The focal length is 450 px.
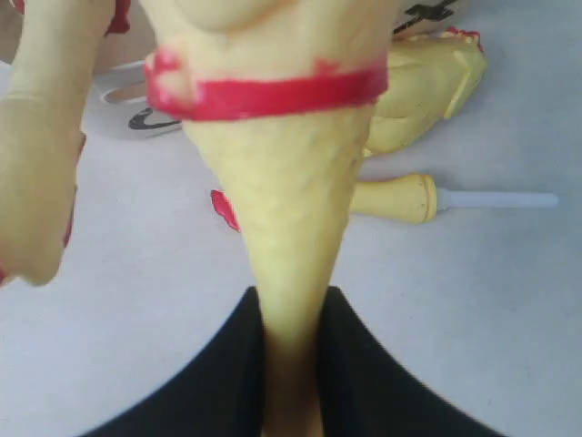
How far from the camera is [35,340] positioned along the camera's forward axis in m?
0.31

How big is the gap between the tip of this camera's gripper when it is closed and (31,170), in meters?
0.09

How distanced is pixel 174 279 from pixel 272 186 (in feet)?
0.88

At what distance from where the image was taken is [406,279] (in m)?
0.36

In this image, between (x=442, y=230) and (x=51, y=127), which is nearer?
(x=51, y=127)

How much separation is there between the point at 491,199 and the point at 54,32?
12.68 inches

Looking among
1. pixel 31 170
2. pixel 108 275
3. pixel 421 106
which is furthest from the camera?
pixel 108 275

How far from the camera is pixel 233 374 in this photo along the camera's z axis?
2.96 inches

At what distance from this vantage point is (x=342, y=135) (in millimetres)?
82

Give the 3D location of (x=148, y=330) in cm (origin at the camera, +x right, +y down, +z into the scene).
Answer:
(-10.2, 9.5, 32.4)

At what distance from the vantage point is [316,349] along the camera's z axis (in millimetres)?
103

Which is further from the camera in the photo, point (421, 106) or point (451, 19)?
point (451, 19)

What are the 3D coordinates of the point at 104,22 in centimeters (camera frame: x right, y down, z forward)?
(-8.7, -8.2, 21.0)

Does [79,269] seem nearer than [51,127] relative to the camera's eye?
No

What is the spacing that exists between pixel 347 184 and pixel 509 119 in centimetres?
36.2

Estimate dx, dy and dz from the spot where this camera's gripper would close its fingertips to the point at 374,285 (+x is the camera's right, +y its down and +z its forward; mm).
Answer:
(65, 37, 235)

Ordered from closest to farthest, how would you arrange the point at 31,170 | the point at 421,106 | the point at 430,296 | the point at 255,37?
the point at 255,37
the point at 31,170
the point at 421,106
the point at 430,296

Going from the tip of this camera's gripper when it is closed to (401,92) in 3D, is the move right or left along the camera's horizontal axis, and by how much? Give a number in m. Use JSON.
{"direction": "right", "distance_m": 0.070}

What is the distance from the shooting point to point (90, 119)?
0.28 m

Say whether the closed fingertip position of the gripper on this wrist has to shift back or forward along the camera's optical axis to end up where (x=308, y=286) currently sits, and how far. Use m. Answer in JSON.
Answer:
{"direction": "back", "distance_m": 0.024}

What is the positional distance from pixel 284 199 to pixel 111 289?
27.9 cm

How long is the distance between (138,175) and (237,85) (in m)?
0.29

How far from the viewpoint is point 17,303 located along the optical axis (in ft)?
1.03

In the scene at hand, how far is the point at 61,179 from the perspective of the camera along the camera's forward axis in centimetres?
14.5

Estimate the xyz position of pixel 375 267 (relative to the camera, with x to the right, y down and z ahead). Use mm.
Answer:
(68, 55, 356)

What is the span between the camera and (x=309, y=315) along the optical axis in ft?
0.32

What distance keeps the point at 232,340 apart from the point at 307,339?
2.1cm
